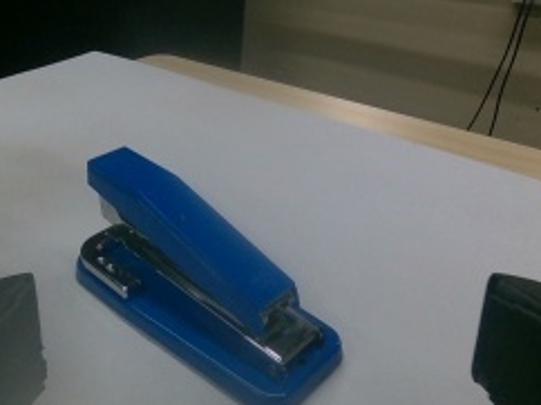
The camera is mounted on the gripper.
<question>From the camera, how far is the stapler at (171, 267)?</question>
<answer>The stapler at (171, 267) is at a depth of 21cm.</answer>
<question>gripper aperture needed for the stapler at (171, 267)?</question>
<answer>The span of the stapler at (171, 267) from edge to edge is 6cm.</answer>
